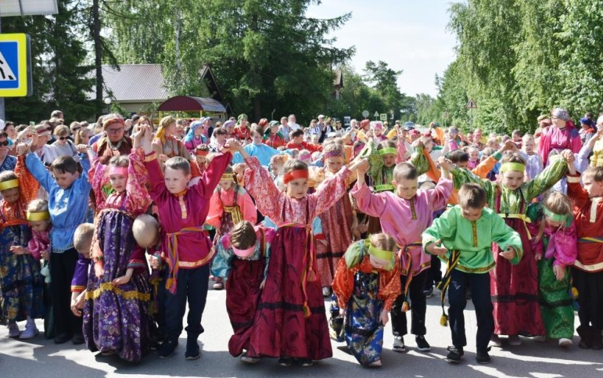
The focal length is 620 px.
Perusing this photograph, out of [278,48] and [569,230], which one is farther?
[278,48]

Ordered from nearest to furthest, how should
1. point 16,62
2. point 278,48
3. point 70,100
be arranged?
1. point 16,62
2. point 70,100
3. point 278,48

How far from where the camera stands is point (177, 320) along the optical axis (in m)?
5.08

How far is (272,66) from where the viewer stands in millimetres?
40377

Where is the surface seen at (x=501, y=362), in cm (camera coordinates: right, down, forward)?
(163, 141, 502)

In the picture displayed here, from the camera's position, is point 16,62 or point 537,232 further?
point 16,62

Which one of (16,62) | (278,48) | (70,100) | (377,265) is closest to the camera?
(377,265)

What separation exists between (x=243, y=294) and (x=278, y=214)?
2.42 feet

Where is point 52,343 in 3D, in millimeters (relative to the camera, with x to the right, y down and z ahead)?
(-2279, 1414, 5628)

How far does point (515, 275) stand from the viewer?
542cm

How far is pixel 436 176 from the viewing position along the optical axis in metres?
6.77

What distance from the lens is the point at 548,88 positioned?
21.4 metres

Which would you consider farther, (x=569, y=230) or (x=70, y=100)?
(x=70, y=100)

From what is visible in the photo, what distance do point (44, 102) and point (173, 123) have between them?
21.4 m

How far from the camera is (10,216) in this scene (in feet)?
19.0

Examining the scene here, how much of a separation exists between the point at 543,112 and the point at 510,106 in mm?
3567

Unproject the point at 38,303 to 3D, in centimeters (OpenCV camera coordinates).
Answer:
(-248, 108, 581)

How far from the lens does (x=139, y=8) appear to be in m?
30.6

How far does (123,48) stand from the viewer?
39.1 metres

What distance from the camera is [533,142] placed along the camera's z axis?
9526 millimetres

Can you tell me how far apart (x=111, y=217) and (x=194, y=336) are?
119 cm

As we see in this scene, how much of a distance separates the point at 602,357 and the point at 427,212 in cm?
186

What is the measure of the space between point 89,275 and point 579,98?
1535cm
